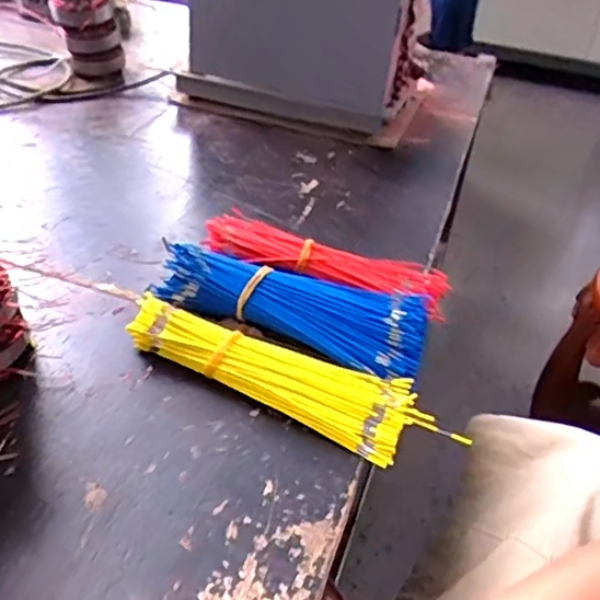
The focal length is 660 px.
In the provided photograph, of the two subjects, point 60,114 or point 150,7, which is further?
point 150,7

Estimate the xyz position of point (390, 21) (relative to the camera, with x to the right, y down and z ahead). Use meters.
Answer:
(0.116, -0.358, 0.848)

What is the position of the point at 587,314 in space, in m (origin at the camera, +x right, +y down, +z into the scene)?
(0.425, 0.022, 0.979)

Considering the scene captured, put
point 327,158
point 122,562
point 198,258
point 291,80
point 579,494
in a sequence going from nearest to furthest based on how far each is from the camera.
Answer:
point 122,562, point 579,494, point 198,258, point 327,158, point 291,80

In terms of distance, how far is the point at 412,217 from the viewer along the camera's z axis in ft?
2.527

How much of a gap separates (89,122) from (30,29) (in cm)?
36.4

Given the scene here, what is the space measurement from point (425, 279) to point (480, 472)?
0.184 m

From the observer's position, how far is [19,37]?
1.121 m

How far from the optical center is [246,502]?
447 millimetres

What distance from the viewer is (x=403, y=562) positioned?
1013mm

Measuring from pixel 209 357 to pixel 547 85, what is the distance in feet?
8.188

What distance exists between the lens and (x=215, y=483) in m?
0.457

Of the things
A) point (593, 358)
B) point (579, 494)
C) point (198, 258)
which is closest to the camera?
point (579, 494)

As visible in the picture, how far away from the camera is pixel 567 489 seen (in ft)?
1.644

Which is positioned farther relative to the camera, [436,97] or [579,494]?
[436,97]

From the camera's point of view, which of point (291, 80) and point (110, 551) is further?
point (291, 80)

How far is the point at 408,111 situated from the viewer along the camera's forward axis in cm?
96.9

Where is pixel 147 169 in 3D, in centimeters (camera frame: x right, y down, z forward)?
(-19.4, -16.7, 83.4)

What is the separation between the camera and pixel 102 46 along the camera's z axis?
1.007m

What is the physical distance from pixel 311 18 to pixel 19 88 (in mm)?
447

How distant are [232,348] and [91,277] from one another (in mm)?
188

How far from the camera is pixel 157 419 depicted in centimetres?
50.0

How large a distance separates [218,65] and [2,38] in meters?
0.364
